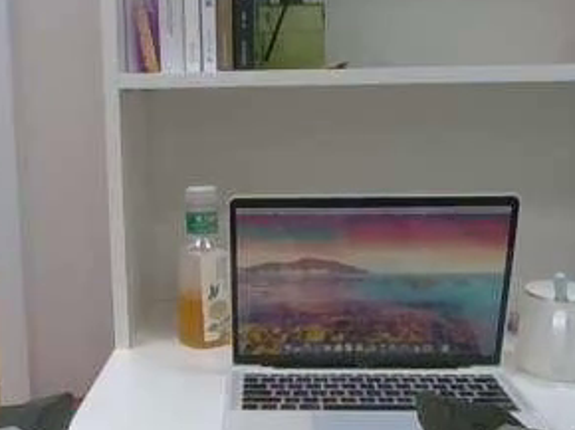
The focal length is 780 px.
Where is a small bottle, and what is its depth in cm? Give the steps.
Position in the image: (201, 264)
Edges: (204, 187), (204, 347)
Size in the image = 347 - 187 = 160 px
Real size ≈ 20.3 cm
Distance = focal length * real size / size in the image = 780 * 20.3 / 160 = 99.0 cm
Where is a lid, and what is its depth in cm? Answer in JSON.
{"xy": [546, 288], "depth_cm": 89.4}
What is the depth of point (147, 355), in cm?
97.3
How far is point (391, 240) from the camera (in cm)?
82.4
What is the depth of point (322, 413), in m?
0.769
